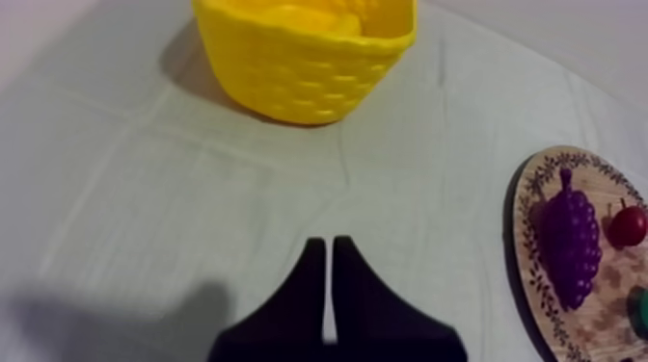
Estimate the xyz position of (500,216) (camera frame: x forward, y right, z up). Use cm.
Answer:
(34.1, 17.6, -3.3)

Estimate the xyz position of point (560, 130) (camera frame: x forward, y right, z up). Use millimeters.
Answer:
(447, 336, 75)

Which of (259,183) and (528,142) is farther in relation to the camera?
(528,142)

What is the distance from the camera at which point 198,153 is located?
1.020 feet

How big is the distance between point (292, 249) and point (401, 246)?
9.1cm

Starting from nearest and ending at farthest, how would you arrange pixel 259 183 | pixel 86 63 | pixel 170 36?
pixel 259 183, pixel 86 63, pixel 170 36

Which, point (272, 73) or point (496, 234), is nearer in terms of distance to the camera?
point (272, 73)

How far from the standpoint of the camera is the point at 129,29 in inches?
15.20

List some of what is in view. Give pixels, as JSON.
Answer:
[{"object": "banana", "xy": [298, 13]}]

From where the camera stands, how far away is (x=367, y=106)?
1.265 feet

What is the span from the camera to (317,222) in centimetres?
29.9

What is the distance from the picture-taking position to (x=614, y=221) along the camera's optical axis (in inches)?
13.79

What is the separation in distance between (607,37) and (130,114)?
28.88 inches

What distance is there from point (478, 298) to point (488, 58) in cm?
37.4

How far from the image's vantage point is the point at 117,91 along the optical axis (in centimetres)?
33.1

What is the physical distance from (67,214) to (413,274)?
0.288 meters

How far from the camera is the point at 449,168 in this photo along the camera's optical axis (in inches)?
14.20

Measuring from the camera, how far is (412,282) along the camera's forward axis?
11.23 inches
